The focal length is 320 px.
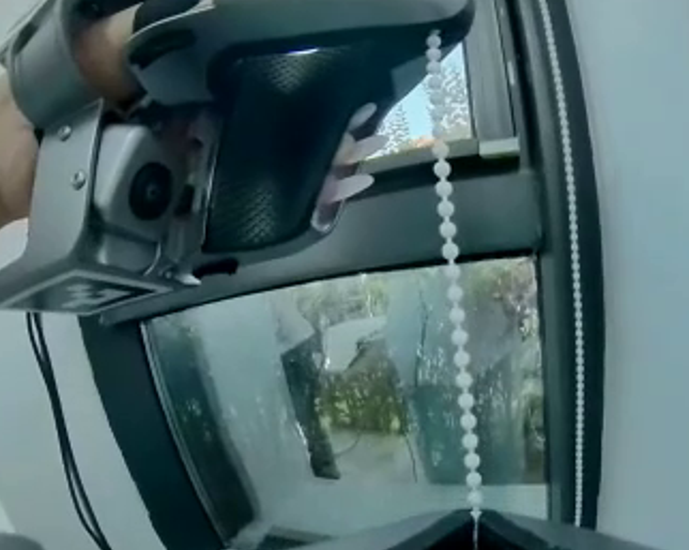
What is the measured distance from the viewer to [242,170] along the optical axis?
0.121 metres

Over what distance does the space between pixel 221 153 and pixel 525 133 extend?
0.226 meters

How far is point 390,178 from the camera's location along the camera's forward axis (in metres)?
0.295

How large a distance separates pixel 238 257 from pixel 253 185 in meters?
0.028

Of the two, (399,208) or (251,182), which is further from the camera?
(399,208)

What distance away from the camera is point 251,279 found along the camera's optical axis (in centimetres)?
38.6

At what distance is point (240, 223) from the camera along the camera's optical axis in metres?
0.124

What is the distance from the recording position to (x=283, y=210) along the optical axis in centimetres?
12.1

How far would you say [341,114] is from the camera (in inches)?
4.38

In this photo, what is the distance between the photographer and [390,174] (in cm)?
29.1

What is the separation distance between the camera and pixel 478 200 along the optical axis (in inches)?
10.33

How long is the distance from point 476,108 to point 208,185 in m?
0.220

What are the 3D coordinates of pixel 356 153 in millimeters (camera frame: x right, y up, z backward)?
(3, 43, -120)

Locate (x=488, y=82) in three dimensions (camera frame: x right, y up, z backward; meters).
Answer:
(0.103, 0.166, -0.244)

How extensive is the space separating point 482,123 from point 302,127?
193 mm

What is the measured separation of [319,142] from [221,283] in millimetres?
331

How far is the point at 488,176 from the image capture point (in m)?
0.258

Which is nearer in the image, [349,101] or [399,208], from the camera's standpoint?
[349,101]

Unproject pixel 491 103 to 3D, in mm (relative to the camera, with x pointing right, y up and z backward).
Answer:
(106, 146, -243)

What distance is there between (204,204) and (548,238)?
8.51 inches
